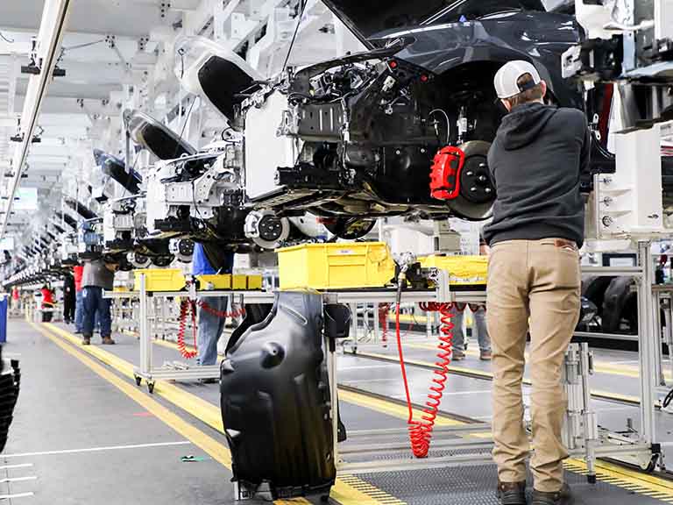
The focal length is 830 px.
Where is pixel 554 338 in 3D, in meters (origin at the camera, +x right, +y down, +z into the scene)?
(0.83, 0.33, 3.22)

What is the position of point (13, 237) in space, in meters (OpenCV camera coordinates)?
(-17.80, -0.85, 45.53)

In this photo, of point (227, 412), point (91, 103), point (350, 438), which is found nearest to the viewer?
point (227, 412)

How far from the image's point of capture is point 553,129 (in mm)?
3245

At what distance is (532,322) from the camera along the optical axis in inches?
129

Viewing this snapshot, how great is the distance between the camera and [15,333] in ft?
59.3

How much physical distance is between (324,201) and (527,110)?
8.10ft

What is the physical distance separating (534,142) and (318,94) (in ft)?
6.30

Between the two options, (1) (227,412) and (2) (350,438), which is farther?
(2) (350,438)

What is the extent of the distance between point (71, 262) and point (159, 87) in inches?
289

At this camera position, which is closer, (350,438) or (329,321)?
(329,321)

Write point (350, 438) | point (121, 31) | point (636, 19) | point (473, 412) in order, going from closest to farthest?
point (636, 19), point (350, 438), point (473, 412), point (121, 31)

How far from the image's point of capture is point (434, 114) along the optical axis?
16.9 ft

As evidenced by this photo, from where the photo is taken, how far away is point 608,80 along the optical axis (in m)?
2.39

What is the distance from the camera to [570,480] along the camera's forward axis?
151 inches

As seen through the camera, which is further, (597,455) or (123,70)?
(123,70)

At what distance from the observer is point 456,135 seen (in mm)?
5134

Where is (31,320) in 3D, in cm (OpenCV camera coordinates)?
(-989, 221, 2684)

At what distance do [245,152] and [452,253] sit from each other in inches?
61.0

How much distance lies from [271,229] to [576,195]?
4.81 m

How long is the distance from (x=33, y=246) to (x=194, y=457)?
29.6 metres

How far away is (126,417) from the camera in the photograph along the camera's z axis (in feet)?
19.3

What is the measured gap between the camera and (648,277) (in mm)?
4004
